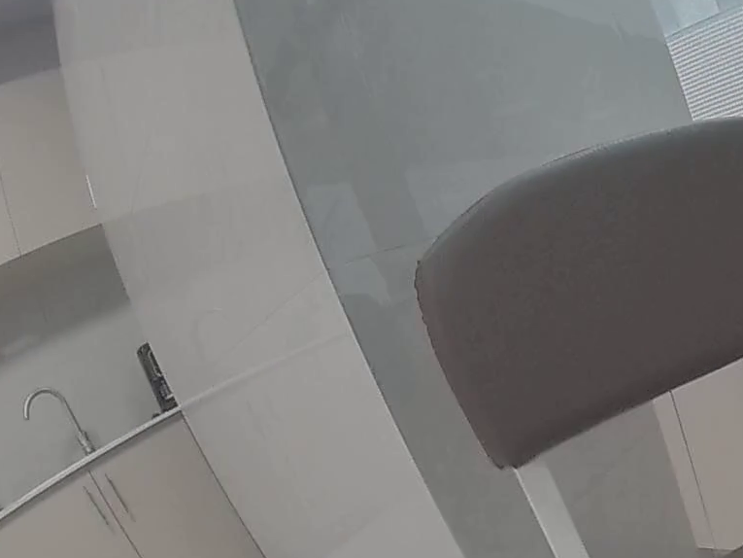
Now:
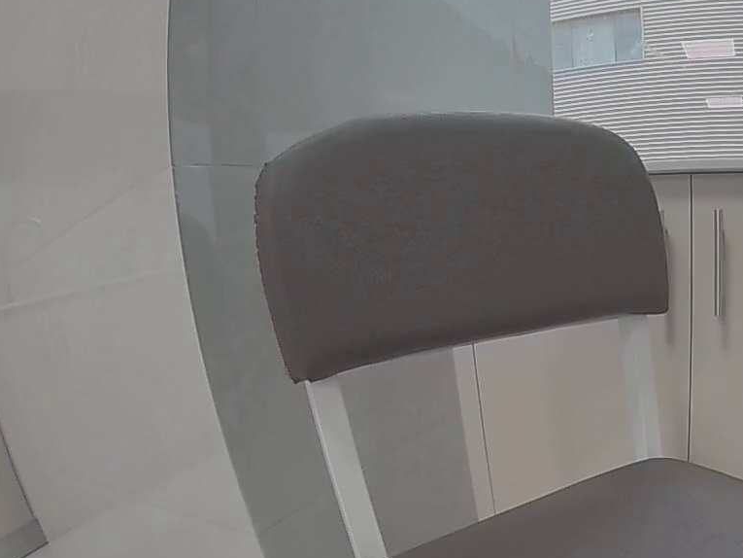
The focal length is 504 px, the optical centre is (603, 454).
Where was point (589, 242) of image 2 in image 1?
out of view
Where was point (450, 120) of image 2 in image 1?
[593, 160]
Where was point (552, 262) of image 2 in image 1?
[738, 286]
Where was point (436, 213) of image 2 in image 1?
[605, 267]
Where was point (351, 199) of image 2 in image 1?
[514, 277]
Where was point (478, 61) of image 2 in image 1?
[593, 65]
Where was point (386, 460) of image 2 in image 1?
[594, 490]
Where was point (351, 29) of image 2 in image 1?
[458, 77]
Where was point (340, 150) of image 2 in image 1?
[489, 228]
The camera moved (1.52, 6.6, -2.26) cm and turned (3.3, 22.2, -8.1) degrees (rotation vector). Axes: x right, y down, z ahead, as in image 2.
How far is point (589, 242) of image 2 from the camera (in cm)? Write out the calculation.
In image 1: out of view, so can't triangulate
Estimated depth: about 46.6 cm
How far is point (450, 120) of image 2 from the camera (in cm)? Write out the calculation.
In image 1: (593, 160)
Lens distortion: too large to triangulate
Estimated depth: about 36.3 cm
